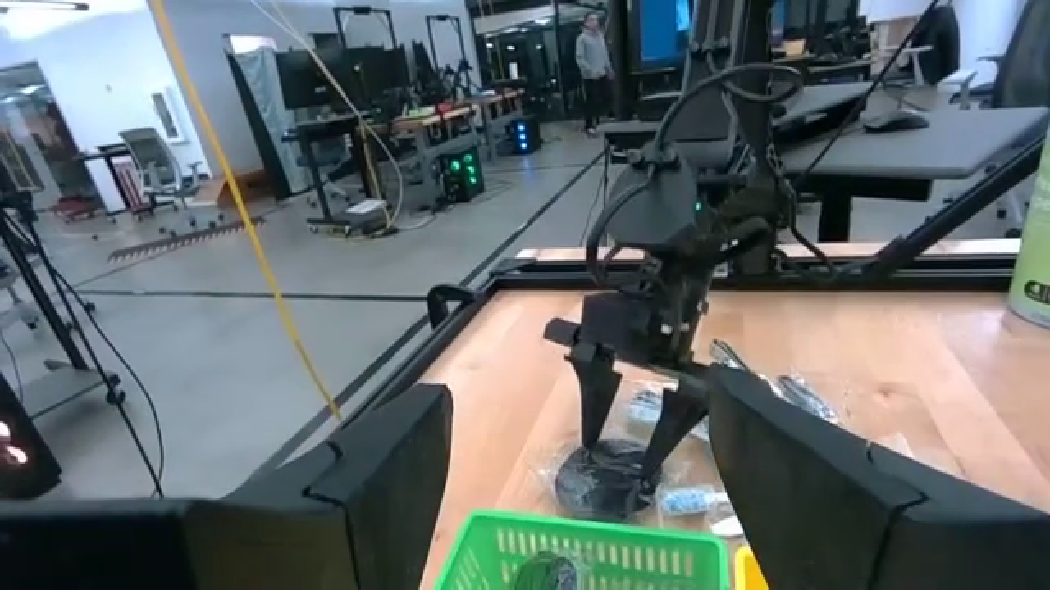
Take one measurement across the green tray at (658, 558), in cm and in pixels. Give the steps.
Physical size ≈ 15.2 cm
Edges: (451, 550), (725, 550)
Size in the image = 725 − 451 = 274 px
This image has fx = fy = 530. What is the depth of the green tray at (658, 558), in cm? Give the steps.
Distance from the camera = focal length × physical size ÷ size in the image = 530 × 15.2 ÷ 274 = 29.4 cm
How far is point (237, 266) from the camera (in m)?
4.227
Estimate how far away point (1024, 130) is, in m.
1.005
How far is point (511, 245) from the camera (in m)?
3.752
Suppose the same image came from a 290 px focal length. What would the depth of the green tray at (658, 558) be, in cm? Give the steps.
Distance from the camera = focal length × physical size ÷ size in the image = 290 × 15.2 ÷ 274 = 16.1 cm
